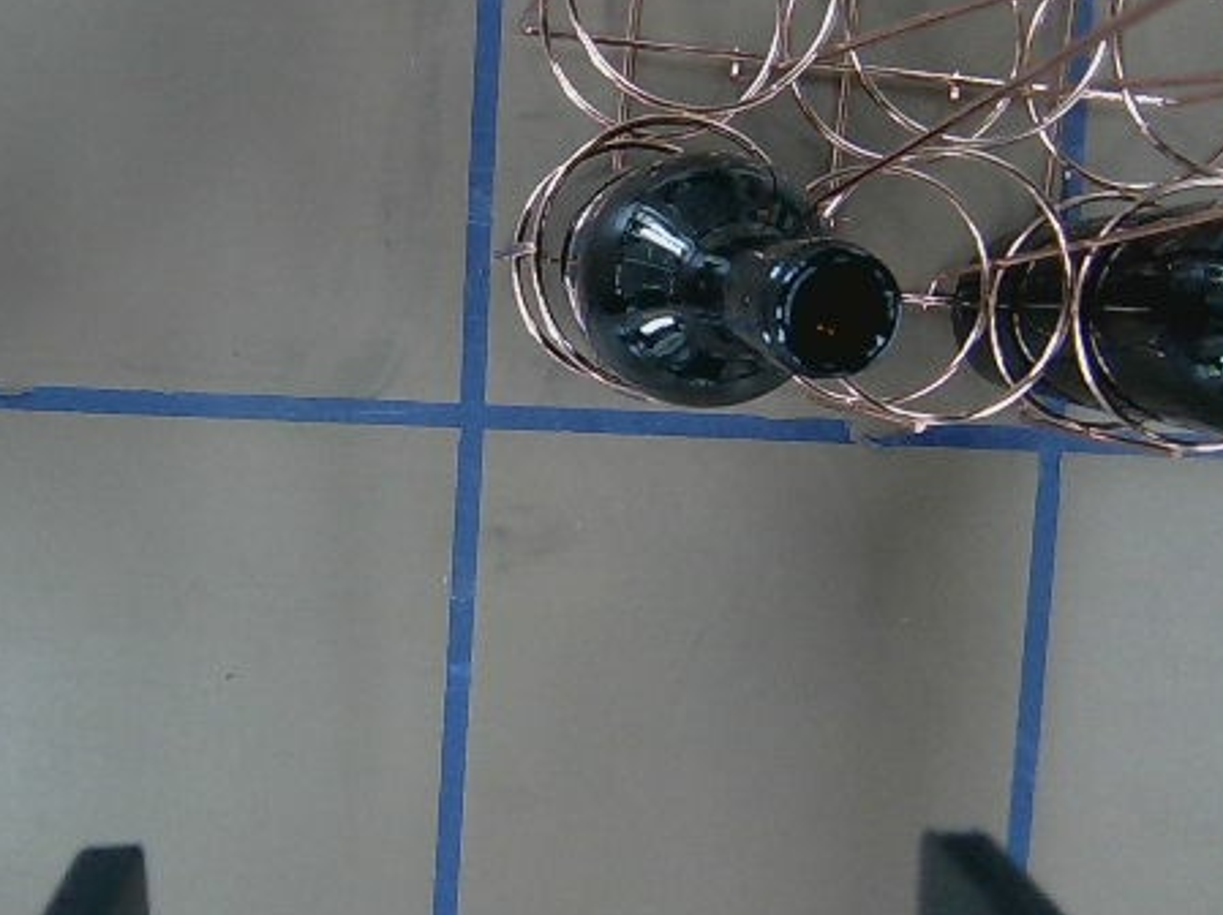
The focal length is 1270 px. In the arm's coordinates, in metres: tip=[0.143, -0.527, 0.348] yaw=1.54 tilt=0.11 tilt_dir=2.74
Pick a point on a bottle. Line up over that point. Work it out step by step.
Bottle: pixel (712, 290)
Where the gripper would land: (429, 538)
Offset right in the image ≈ 0.065 m
Offset up in the image ≈ 0.083 m
Image right, in the arm's axes = (cos(yaw), sin(yaw)) = (cos(1.54), sin(1.54)) = (0.031, 1.000)
Image up, in the arm's axes = (-sin(yaw), cos(yaw)) = (-1.000, 0.031)
Move = offset right × image right + offset up × image up = 0.065 × (0.031, 1.000) + 0.083 × (-1.000, 0.031) = (-0.081, 0.068) m
Target = tip + move = (0.143, -0.527) + (-0.081, 0.068) = (0.062, -0.459) m
Length of the move = √((-0.081)² + 0.068²) = 0.106 m
Lined up before the move (within 0.02 m)? 0.106 ≥ 0.02, so no
